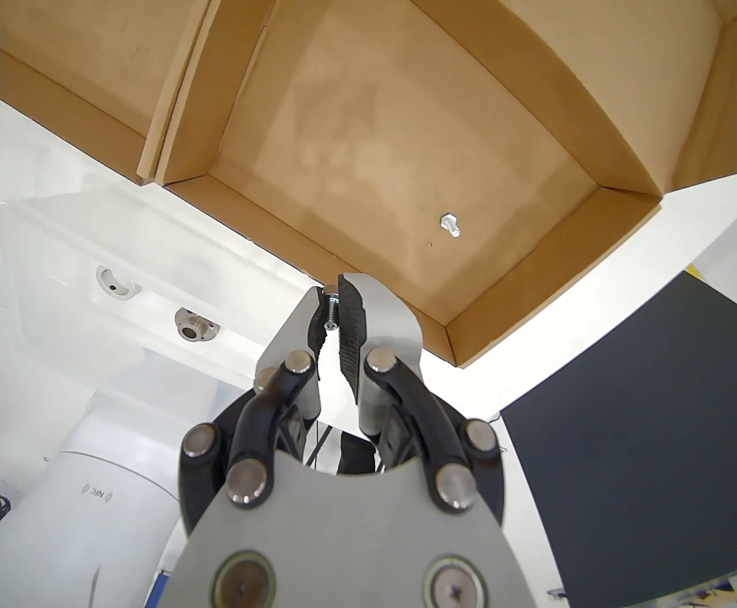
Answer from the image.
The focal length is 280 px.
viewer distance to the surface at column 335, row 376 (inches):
15.7
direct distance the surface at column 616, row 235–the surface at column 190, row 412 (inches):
18.6
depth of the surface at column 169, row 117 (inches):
7.1
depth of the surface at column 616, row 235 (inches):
7.9
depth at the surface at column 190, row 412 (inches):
13.3
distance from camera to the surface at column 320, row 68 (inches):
8.3
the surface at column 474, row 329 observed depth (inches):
11.3
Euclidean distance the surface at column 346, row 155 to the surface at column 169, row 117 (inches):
5.3
